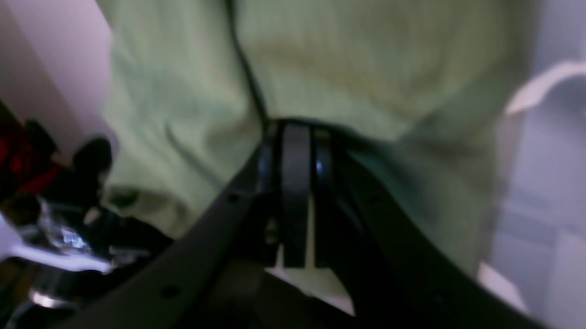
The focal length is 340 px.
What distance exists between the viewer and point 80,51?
29.3cm

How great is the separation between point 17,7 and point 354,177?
1.325 feet

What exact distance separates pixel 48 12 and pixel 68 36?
0.024 meters

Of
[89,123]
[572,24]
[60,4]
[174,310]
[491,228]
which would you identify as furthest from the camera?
[89,123]

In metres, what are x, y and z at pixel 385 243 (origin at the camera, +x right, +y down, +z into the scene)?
(0.019, 0.016, 0.067)

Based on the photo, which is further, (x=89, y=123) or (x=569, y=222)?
(x=89, y=123)

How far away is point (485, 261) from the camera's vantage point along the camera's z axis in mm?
136

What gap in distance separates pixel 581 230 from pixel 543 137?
36 millimetres

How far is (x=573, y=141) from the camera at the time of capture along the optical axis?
92mm

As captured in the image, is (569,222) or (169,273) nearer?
(169,273)

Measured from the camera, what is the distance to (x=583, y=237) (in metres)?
0.105

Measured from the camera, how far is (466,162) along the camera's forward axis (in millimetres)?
105

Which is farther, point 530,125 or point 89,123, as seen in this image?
point 89,123

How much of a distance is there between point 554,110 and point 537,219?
0.136 ft

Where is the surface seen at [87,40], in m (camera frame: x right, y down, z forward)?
(-0.160, -0.097, 0.271)

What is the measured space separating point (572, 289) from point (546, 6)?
0.335ft

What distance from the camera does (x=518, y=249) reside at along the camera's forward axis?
0.123 metres

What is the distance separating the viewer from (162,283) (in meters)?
0.059

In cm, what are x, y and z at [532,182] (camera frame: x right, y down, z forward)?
(7.7, 0.6, 10.6)

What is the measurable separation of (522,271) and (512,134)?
0.064m

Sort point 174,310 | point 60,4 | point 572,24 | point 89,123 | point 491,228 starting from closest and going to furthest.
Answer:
point 174,310
point 572,24
point 491,228
point 60,4
point 89,123

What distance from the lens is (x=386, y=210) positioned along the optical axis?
7.7 cm

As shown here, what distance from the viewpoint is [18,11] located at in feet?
1.111
